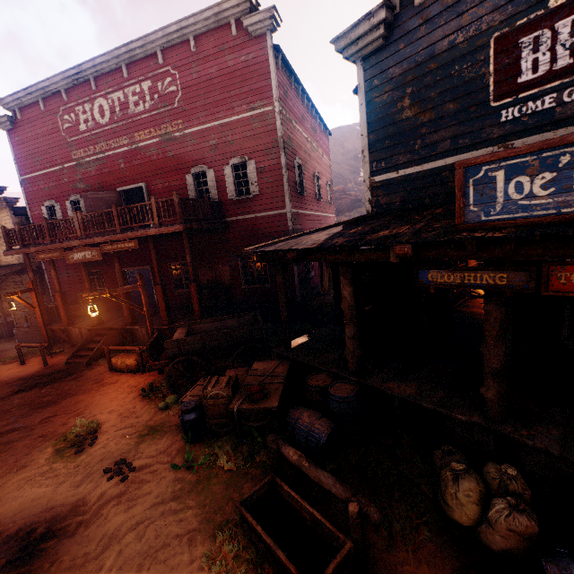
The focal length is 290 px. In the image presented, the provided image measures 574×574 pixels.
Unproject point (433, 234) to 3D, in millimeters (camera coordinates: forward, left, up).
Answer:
(4047, -2068, 740)

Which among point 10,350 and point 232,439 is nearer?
point 232,439

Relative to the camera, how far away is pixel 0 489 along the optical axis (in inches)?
214

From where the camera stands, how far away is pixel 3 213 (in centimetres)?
1750

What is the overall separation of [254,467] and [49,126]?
19.4 m

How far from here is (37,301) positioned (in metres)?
12.9

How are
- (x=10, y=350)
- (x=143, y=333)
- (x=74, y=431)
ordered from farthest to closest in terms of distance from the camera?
(x=10, y=350) > (x=143, y=333) > (x=74, y=431)

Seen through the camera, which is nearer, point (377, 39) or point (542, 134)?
point (542, 134)

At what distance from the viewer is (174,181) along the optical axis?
1346 cm

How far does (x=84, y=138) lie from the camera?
1456cm

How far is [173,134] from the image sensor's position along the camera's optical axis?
42.5 ft

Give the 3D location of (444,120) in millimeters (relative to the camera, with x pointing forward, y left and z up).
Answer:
(5430, -2978, 3148)

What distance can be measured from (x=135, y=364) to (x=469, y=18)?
1205 cm

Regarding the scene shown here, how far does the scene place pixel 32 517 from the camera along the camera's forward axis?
186 inches

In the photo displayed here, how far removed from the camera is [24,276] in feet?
59.3

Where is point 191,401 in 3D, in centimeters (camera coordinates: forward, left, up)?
(623, 207, -248)

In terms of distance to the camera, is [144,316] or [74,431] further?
[144,316]

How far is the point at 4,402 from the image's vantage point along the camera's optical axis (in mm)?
8945

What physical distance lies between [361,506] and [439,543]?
4.40 feet

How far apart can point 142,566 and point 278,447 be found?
2.25m

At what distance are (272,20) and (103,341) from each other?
549 inches

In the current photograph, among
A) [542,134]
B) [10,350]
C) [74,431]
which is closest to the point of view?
[542,134]

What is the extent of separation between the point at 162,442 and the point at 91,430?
6.69 feet
